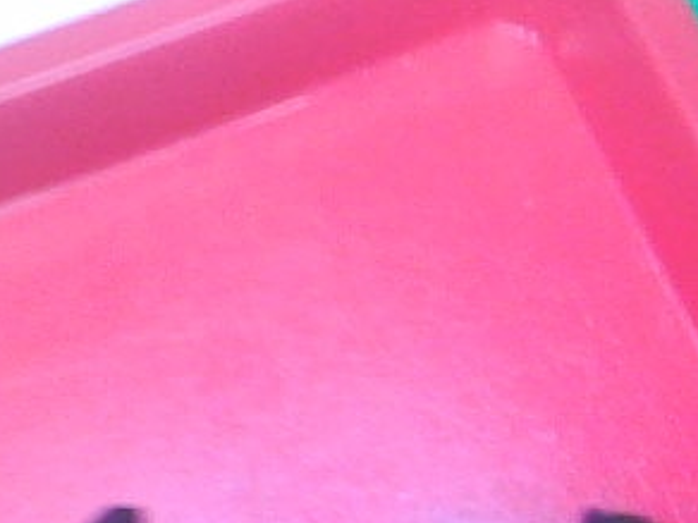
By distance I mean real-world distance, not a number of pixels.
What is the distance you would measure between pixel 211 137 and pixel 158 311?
0.047m

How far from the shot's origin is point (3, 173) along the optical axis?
0.908 ft

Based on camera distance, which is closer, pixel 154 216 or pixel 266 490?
pixel 266 490

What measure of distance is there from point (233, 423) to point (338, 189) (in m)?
0.063

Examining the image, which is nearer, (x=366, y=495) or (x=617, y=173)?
(x=366, y=495)

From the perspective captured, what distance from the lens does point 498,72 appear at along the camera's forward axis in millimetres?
300

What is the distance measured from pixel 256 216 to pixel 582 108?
8.6 centimetres

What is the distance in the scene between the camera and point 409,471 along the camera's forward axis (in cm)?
26.4

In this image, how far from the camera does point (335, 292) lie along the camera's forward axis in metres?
0.279

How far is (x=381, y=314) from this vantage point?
0.909 ft

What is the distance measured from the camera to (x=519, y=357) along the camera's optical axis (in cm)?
27.4

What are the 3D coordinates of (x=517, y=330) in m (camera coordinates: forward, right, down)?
(0.276, 0.040, 0.016)

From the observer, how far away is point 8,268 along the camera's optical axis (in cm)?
27.9

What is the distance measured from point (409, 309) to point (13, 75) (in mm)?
103

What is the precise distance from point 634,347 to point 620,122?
54 mm

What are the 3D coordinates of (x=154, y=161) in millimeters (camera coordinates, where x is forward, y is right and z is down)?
(289, -47, -24)

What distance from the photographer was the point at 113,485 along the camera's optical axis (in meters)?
0.261

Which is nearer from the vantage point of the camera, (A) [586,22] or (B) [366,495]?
(B) [366,495]

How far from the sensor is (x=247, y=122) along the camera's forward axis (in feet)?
0.963

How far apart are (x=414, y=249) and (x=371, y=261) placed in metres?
0.011

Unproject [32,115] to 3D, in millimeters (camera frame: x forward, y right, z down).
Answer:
(268, -71, -33)
